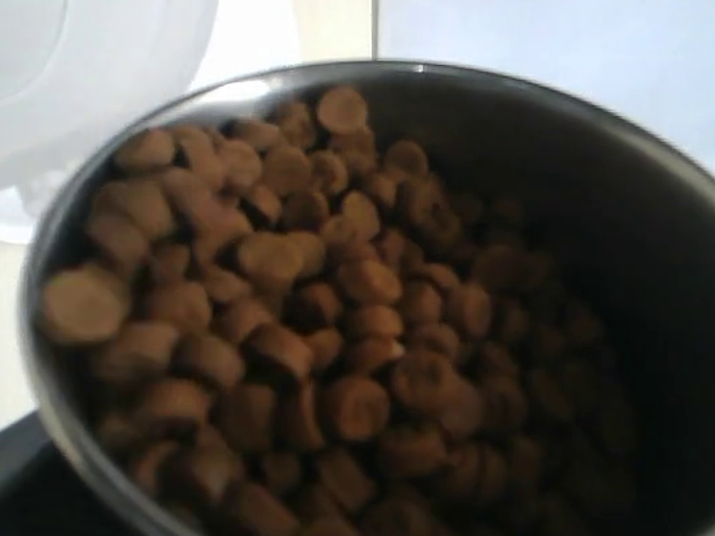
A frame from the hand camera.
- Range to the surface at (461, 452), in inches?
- Around 3.1 inches.
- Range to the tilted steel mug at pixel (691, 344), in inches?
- Around 4.0 inches.
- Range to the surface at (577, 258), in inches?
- Around 4.5 inches.
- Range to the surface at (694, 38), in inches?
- Around 13.3 inches.
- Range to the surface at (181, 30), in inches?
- Around 4.8 inches.
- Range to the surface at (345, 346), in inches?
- Around 3.5 inches.
